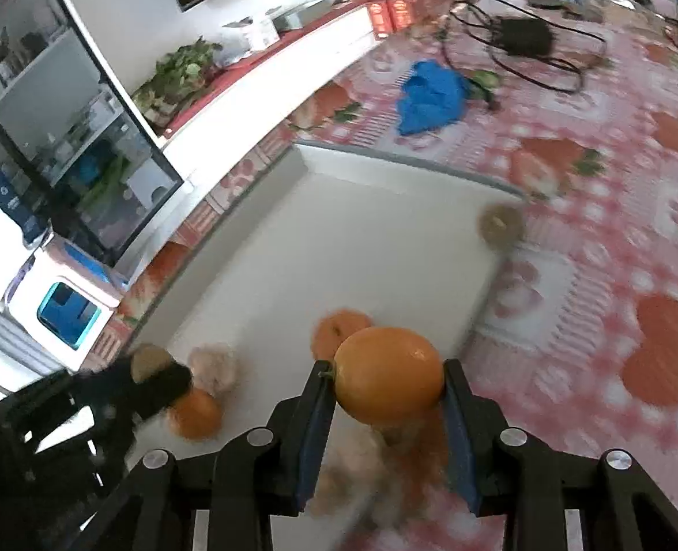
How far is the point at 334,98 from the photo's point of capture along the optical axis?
365 millimetres

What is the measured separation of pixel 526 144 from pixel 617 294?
158mm

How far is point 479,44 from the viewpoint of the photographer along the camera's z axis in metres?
0.401

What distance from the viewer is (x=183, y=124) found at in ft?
4.387

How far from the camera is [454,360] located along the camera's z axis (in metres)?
0.112

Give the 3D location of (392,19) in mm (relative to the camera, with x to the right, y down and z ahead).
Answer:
(275, -1584, 1764)

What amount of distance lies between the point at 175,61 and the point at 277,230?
1.583 meters

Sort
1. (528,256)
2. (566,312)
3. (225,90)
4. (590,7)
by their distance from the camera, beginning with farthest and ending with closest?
(225,90)
(590,7)
(528,256)
(566,312)

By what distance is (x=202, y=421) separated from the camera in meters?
0.190

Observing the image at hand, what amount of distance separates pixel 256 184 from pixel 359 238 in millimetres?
105

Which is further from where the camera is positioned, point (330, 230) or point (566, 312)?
point (330, 230)

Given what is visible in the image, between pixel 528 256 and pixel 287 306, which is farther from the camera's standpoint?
pixel 287 306

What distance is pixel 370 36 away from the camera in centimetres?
190.6

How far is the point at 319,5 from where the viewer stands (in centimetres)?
162.3

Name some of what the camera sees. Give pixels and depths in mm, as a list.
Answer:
- smooth orange (390, 374): 101 mm
- patterned counter (672, 242): 166 mm

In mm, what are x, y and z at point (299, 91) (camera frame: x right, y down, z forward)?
(-236, -974, 1715)

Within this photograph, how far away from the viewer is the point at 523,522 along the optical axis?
0.047m

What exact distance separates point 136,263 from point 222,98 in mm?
818
